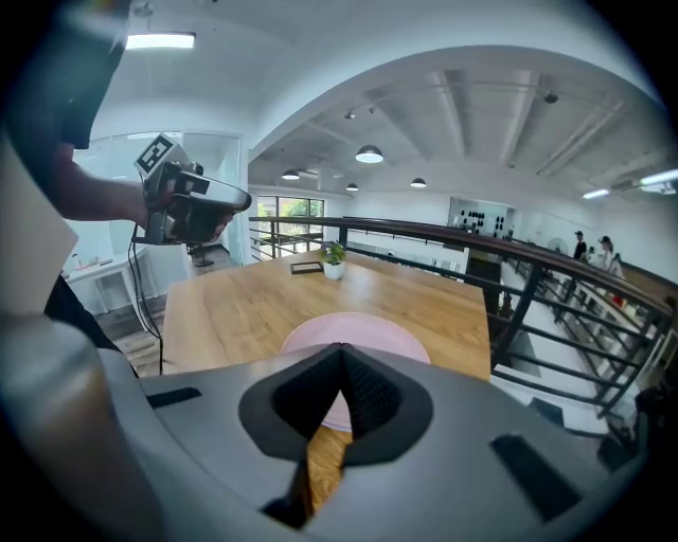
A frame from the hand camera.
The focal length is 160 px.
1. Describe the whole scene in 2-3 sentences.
A gripper camera looks across a wooden table in a white, high-ceilinged space, with a dark railing beside it and a lower area beyond where a few people are visible. On the left, someone holds a handheld device with a black-and-white square marker on it. Dome-shaped lamps hang from the ceiling, and there are windows in the background.
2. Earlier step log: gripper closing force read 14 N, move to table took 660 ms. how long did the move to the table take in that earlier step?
The move to the table took 660 ms.
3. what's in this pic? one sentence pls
A wide-angle view from a gripper over a wooden table with a pink round plate and a small potted plant, next to a dark railing in a bright white room.
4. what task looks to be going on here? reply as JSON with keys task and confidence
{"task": "tabletop manipulation with handheld grippers, possibly involving the pink plate", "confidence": "low"}
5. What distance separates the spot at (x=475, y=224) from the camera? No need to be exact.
~462 centimeters
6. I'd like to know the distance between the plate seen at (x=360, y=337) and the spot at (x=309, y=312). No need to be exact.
~17 centimeters
